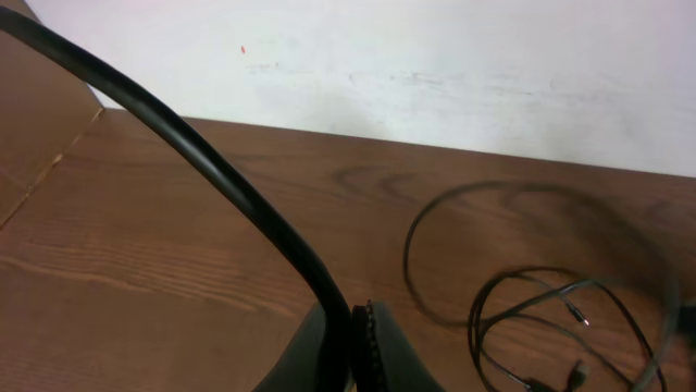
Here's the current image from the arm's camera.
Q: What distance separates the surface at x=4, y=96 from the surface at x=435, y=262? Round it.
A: 73 cm or so.
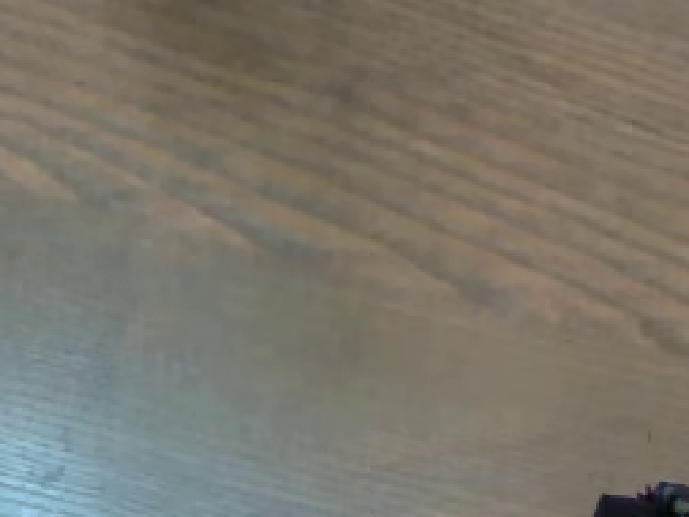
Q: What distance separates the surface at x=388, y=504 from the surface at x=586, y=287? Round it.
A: 12 cm or so.
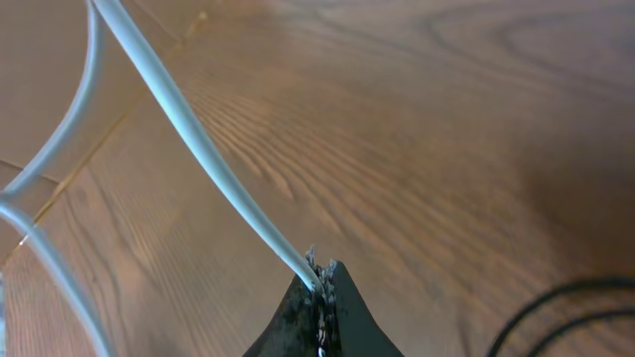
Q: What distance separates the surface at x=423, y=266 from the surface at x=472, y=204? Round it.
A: 6 cm or so.
